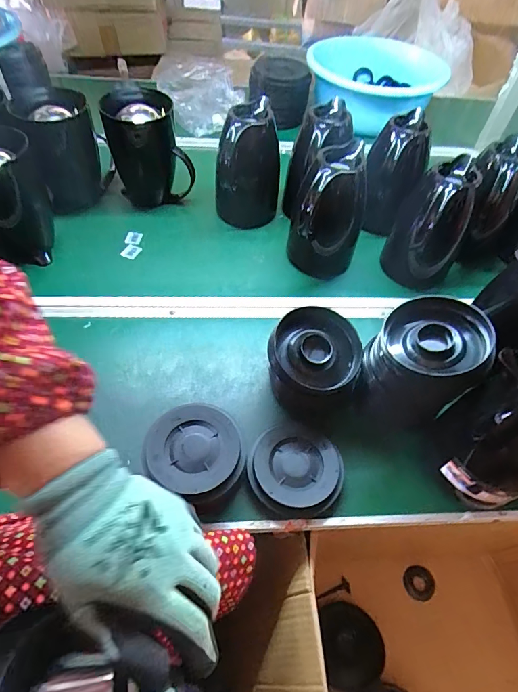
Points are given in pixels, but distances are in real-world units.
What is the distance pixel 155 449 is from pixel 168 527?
0.737 ft

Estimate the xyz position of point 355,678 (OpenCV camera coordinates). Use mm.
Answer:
(162, 558, 665)

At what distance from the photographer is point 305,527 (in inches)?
19.23

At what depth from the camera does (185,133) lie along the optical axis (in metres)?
0.974

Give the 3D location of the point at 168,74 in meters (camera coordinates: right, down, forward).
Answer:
(-0.241, -0.719, 1.051)

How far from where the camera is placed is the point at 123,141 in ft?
2.563

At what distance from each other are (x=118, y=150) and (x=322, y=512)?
0.781m

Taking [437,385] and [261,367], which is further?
[261,367]

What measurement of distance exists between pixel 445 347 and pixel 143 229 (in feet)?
1.979

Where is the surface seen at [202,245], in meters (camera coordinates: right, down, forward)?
(-0.112, -0.199, 0.785)

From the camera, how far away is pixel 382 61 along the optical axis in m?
1.182

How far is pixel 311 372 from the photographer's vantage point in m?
0.537

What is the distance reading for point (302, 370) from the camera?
0.538 meters

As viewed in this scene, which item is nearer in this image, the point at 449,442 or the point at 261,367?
the point at 449,442

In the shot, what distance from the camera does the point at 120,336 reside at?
2.093 ft

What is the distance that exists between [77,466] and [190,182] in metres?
0.714

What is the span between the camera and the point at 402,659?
0.744m

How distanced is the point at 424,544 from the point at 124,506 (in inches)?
28.41

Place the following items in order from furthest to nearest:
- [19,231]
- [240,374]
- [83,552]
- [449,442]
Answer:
[19,231] > [240,374] > [449,442] > [83,552]

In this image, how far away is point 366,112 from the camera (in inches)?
38.24

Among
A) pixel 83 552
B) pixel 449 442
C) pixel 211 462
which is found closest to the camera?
pixel 83 552

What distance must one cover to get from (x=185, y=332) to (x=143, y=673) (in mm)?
481

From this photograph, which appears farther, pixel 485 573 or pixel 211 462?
pixel 485 573
